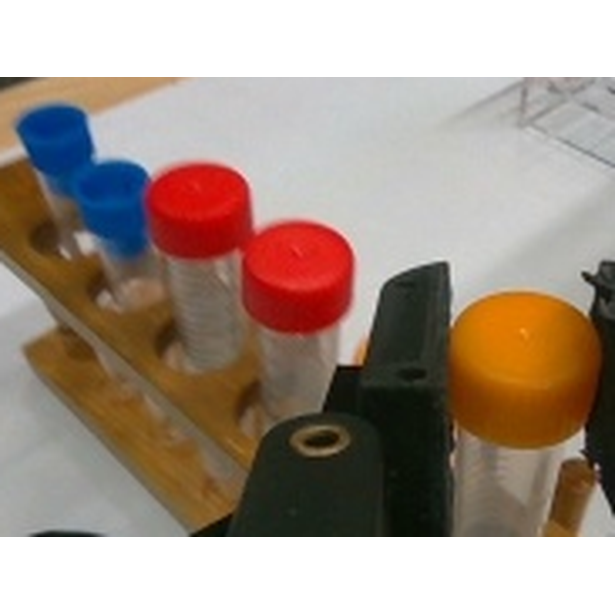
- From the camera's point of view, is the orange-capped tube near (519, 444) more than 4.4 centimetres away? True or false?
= true
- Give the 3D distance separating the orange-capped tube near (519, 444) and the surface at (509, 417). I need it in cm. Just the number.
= 0.5
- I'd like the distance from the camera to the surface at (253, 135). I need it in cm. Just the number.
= 40.9
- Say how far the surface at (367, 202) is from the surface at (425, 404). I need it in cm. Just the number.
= 29.4
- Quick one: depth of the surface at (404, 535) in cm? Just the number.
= 8.1
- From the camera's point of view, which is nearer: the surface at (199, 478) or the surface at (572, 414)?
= surface at (572, 414)
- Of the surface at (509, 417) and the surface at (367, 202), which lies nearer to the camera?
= surface at (509, 417)
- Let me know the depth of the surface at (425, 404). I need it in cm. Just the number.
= 7.5
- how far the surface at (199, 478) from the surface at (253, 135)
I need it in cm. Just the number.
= 22.3
